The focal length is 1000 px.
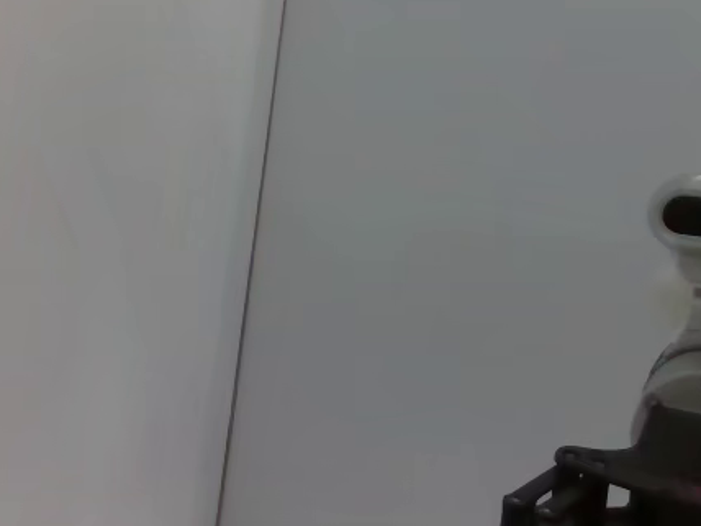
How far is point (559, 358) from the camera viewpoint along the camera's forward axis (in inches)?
32.98

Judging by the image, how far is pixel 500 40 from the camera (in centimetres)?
85.5

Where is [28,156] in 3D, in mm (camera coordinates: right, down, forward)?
(-194, -64, 600)

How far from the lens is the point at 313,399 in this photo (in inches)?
35.50

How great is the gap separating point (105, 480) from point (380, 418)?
0.837 feet

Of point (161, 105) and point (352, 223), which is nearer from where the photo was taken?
point (161, 105)

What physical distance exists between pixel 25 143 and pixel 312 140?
352mm

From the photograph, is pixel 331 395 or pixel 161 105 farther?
pixel 331 395

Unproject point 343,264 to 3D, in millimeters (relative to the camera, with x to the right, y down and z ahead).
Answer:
(-7, 1, 896)

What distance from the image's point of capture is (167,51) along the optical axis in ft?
2.418

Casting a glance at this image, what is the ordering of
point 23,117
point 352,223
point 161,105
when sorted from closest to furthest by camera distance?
point 23,117
point 161,105
point 352,223

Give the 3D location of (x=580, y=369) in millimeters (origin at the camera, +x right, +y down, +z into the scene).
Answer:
(190, 88, 833)

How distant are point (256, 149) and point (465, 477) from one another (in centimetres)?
34.2

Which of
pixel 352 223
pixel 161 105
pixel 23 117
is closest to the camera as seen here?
pixel 23 117

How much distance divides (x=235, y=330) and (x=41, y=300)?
29.0 cm

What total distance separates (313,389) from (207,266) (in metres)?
0.155

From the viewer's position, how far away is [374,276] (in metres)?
0.887

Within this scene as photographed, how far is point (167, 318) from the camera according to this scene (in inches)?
30.96

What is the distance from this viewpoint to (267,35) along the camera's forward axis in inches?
35.13

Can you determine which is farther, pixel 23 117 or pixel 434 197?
pixel 434 197

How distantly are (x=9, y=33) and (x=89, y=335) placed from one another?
0.707 feet

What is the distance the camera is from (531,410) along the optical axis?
0.844m

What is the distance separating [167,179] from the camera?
0.760m
